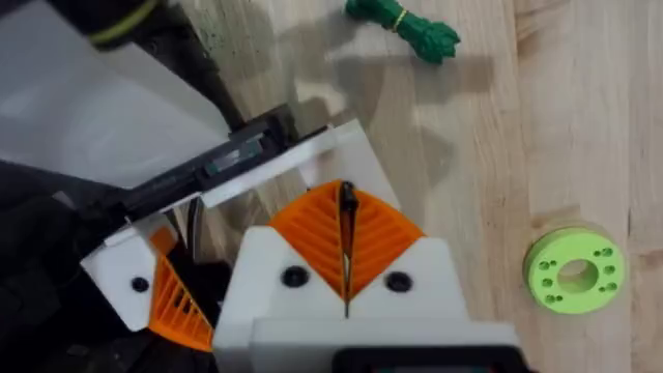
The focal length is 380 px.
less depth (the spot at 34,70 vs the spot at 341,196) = spot at 34,70
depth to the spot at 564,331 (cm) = 40.4
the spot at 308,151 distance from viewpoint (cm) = 18.1
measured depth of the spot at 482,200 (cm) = 37.1
